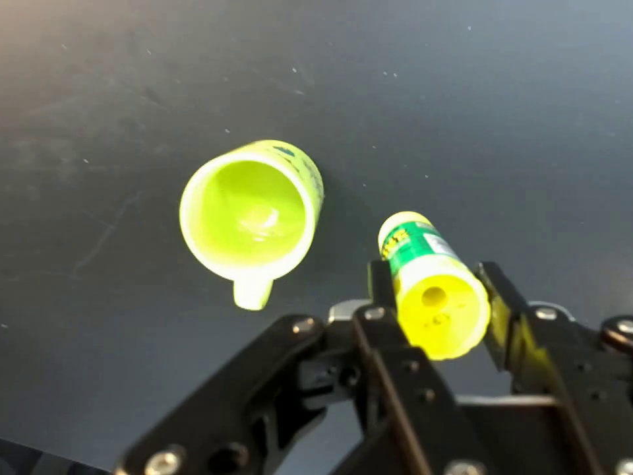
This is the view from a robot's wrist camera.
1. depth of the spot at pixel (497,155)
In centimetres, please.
37.9 centimetres.
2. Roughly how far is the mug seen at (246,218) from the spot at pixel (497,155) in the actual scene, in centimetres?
21.0 centimetres.
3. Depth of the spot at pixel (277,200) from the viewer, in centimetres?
40.1 centimetres.
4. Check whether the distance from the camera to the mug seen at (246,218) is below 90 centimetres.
Yes.
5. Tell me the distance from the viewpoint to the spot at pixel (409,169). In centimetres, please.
38.9 centimetres.
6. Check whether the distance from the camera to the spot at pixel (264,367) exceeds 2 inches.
Yes.
